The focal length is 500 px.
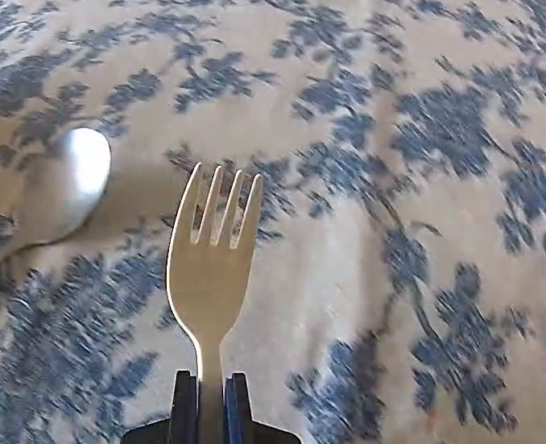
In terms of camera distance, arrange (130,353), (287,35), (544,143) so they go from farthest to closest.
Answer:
1. (287,35)
2. (544,143)
3. (130,353)

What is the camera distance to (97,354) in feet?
0.49

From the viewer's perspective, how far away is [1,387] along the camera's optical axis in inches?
5.49

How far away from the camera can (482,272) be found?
170 millimetres

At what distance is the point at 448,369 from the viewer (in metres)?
0.15

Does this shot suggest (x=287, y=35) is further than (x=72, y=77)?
Yes

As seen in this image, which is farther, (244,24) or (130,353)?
(244,24)

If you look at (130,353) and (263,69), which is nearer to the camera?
(130,353)

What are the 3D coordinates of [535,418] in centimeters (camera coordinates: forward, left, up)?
(13.5, -8.7, -6.0)

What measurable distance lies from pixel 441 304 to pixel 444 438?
0.05 meters

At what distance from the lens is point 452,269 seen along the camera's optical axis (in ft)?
0.56

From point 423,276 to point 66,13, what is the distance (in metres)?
0.28

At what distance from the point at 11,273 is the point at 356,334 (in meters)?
0.13

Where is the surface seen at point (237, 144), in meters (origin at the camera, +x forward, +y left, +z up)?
(0.210, 0.015, 0.033)

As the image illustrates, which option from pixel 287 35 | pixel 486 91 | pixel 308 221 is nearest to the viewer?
pixel 308 221

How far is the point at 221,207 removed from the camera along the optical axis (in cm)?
16.3

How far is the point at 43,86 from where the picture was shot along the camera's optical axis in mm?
244

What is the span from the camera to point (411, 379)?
5.72 inches

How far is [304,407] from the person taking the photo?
140 mm

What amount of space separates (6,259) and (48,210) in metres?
0.03

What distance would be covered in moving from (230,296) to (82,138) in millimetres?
98

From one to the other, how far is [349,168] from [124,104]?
4.42 inches

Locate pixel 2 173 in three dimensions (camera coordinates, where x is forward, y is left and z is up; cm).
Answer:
(20.3, 12.2, 2.4)
